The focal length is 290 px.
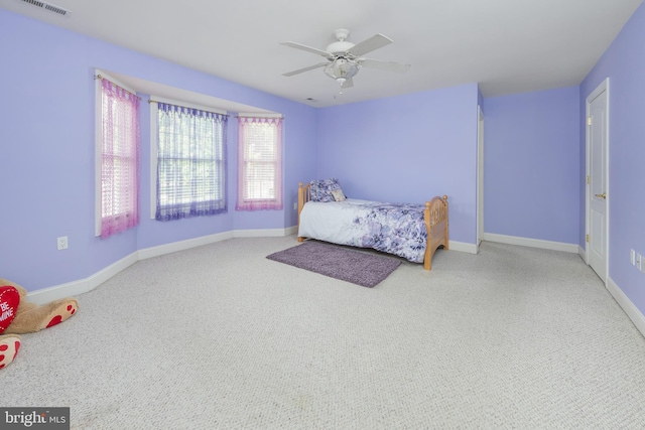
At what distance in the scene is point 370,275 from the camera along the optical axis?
3250mm

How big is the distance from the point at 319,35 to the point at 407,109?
8.10ft

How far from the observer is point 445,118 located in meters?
4.37

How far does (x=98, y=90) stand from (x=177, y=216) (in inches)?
70.5

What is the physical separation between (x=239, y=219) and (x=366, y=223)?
89.9 inches

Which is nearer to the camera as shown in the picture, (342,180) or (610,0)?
(610,0)

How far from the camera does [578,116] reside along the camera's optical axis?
4.15m

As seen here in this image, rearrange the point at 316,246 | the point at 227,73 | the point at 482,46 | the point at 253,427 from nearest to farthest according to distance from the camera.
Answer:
the point at 253,427
the point at 482,46
the point at 227,73
the point at 316,246

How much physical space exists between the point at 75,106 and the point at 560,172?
600 centimetres

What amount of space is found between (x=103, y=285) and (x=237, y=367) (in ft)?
6.87

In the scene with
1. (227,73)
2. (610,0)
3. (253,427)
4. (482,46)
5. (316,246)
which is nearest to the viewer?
(253,427)

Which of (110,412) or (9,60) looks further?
(9,60)

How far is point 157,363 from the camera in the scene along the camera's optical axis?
68.3 inches

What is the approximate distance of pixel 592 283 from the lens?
9.86 feet

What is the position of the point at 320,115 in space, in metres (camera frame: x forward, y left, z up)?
(5.81, 0.03, 1.97)

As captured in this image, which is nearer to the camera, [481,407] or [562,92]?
[481,407]

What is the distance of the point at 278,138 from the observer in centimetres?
507

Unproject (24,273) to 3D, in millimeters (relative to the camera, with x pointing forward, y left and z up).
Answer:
(2455, 2490, -489)

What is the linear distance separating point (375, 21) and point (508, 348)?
2.65m

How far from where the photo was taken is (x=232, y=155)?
484 cm

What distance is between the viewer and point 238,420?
4.35ft

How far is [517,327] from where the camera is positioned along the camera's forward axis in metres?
2.14

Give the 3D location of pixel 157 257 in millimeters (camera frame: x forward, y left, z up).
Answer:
(3904, 2191, -563)
